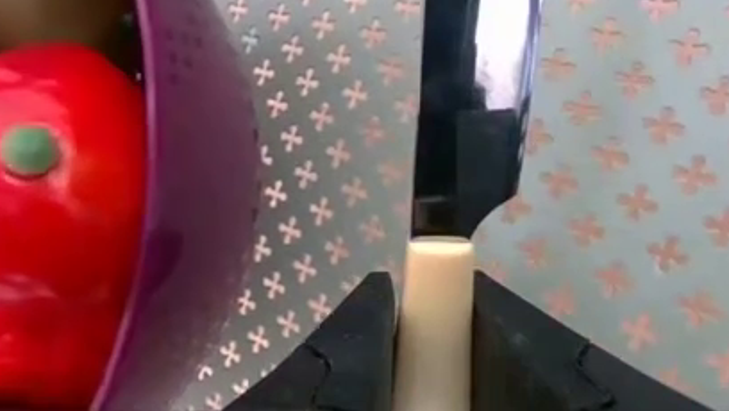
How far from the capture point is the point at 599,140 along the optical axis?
0.120 metres

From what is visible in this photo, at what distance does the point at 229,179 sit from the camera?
10.4 cm

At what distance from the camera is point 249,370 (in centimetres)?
16.2

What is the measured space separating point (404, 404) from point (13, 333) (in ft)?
0.197

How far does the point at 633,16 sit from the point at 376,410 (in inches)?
3.79

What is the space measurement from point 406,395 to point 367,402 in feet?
0.105

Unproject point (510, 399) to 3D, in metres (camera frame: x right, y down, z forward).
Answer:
(0.019, 0.025, 0.075)

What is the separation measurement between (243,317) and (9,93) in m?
0.097

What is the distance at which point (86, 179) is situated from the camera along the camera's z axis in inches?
3.12

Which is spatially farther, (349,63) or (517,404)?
(349,63)

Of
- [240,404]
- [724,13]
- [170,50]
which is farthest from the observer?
[724,13]

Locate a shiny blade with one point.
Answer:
(479, 33)

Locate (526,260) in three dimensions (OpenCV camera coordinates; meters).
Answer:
(0.035, 0.012, 0.126)

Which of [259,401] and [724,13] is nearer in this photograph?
[259,401]

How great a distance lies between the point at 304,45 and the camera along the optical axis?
6.21 inches

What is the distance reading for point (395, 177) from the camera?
0.143m

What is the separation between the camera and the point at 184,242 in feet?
0.298

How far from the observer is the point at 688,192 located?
0.365 ft

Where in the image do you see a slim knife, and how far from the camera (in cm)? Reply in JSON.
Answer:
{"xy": [438, 317], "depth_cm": 9.0}
